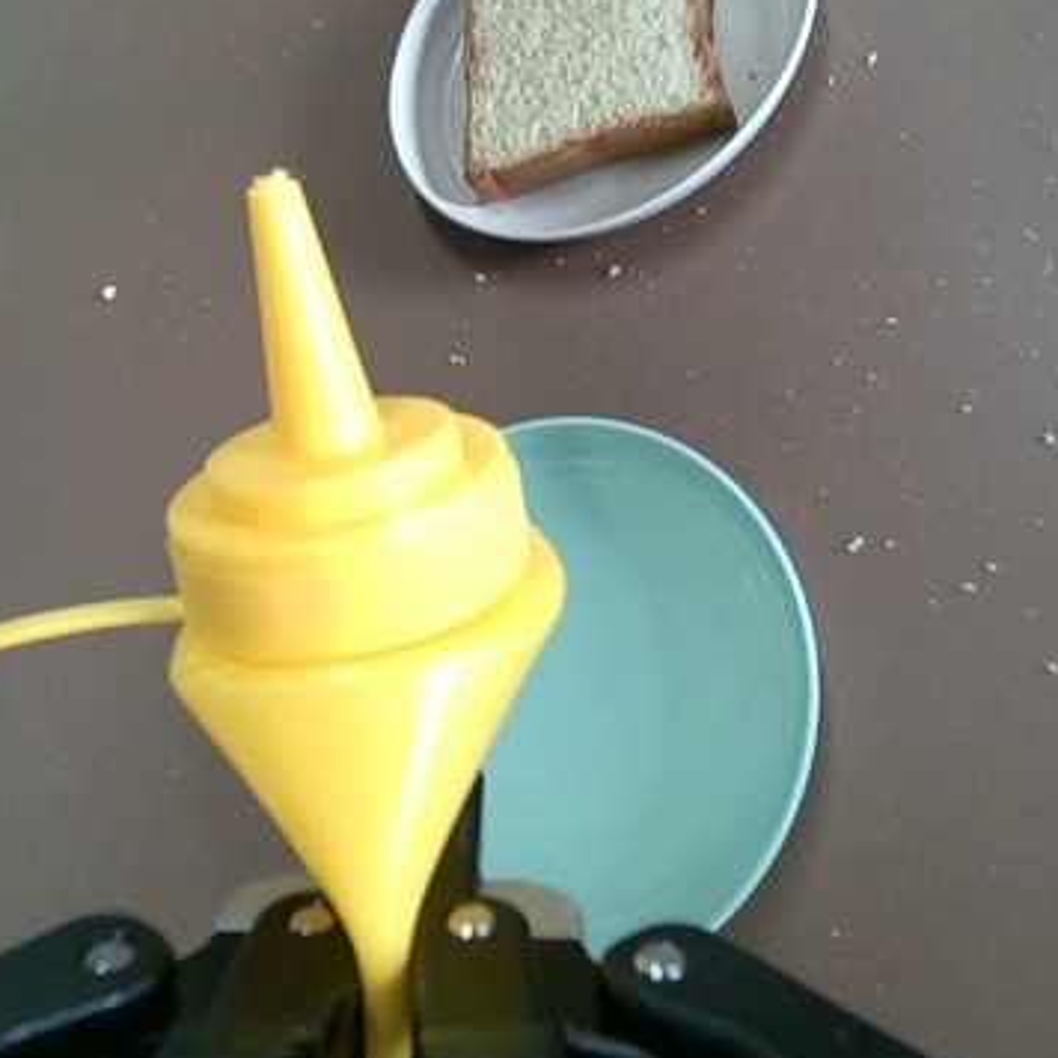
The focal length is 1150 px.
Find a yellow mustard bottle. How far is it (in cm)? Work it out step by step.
Pixel: (367, 575)
Opposite edges: (188, 613), (514, 695)
Size in pixels = √((514 - 188)² + (695 - 613)²) = 336 px
Actual size ≈ 3.6 cm
Depth = focal length · actual size / size in pixels = 1150 · 3.6 / 336 = 12.3 cm
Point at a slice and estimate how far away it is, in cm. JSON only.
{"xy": [592, 69], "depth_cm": 48.3}
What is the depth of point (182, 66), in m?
0.662
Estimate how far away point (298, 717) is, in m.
0.117
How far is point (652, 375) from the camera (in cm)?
45.1
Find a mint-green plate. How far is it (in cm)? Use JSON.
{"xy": [652, 756], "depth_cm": 39.5}
